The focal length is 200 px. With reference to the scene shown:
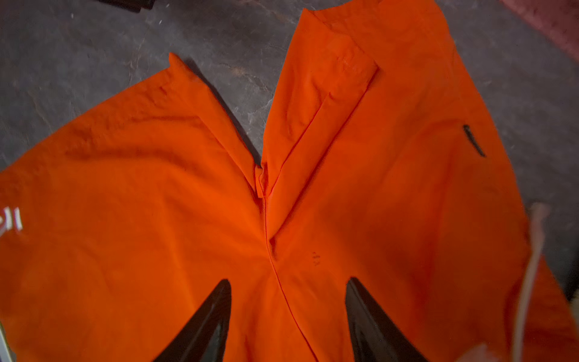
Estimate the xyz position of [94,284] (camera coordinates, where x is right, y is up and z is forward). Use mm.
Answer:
(-202, -108, 214)

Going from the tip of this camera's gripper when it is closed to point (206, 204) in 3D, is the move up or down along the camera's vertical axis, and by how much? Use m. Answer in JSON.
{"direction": "up", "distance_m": 0.021}

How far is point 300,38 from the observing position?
0.882 ft

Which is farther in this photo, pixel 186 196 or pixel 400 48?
pixel 400 48

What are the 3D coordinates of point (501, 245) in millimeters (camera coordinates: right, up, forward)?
(211, -64, 199)

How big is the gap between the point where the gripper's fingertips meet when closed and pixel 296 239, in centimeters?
11.7

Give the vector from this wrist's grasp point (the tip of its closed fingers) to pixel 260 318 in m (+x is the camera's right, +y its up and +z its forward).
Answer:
(-0.024, -0.078, 0.102)

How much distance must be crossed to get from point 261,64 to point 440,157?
0.244 meters

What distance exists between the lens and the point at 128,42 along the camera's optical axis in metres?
0.291

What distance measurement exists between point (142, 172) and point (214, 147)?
91mm

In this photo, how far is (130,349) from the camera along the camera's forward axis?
198mm

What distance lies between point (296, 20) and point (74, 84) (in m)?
0.317

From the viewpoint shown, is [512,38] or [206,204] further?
[512,38]

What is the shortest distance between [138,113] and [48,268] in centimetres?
18.6

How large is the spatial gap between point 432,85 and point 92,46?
1.542 ft

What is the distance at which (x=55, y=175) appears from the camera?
0.243 metres

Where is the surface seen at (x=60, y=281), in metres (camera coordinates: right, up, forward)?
(-0.239, -0.105, 0.215)

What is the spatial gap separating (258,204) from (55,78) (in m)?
0.336

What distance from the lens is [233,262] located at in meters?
0.207

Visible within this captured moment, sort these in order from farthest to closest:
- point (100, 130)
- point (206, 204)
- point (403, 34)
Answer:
point (403, 34) → point (100, 130) → point (206, 204)

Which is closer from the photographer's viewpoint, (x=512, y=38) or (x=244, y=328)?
(x=244, y=328)

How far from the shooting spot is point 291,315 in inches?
7.68

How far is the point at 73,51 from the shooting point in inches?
11.44

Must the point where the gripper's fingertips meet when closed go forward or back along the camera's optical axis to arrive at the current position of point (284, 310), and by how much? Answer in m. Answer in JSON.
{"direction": "forward", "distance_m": 0.102}

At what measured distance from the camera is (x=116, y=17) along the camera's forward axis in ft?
0.989

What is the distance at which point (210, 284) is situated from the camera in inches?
8.12

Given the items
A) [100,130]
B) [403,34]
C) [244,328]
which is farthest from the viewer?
[403,34]
